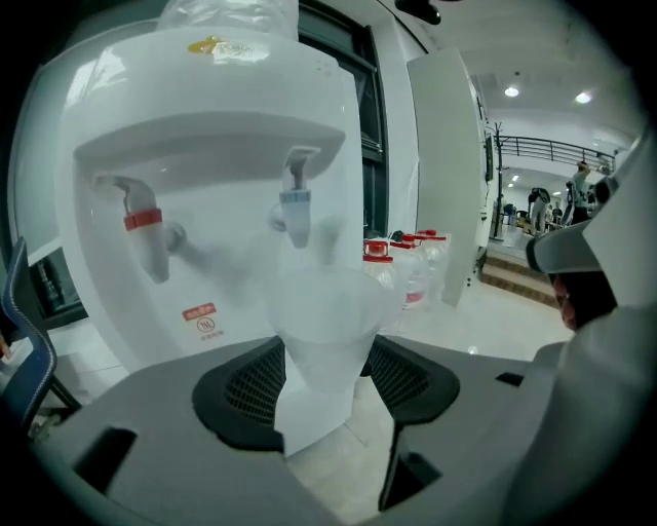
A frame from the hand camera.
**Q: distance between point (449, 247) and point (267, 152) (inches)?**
roughly 43.6 inches

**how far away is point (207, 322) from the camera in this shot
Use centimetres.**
roughly 12.8 centimetres

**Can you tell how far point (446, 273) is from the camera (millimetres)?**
roughly 926 millimetres

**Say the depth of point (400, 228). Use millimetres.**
roughly 1135 millimetres

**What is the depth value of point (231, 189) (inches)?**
roughly 4.5 inches

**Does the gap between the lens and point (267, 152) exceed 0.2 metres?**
no

